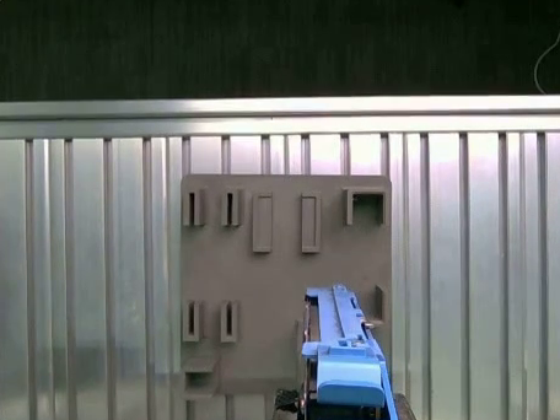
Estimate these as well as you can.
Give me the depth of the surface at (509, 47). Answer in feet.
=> 4.2
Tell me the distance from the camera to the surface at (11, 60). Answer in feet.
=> 4.4
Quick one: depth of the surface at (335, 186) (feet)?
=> 1.6
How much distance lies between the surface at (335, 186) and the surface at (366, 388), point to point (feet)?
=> 1.2
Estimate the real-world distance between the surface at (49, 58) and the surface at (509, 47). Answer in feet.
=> 4.1
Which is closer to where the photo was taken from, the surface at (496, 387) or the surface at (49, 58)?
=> surface at (496, 387)
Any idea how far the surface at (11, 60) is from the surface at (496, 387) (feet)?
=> 4.6
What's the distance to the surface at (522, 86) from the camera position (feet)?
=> 4.2
